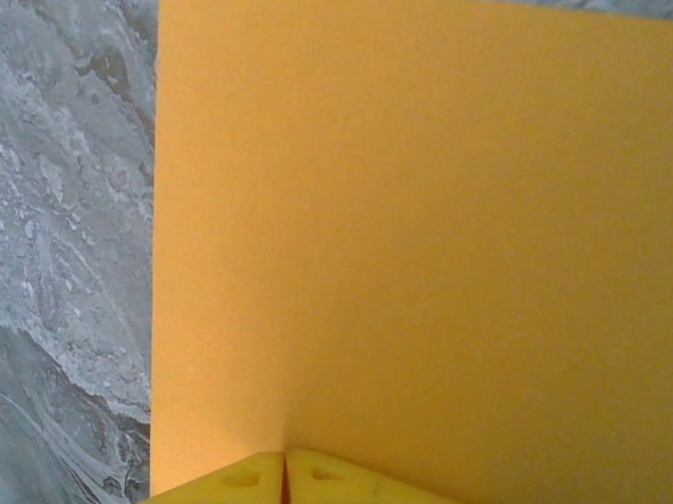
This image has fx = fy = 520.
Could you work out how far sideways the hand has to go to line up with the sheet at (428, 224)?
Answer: Right by 0.017 m
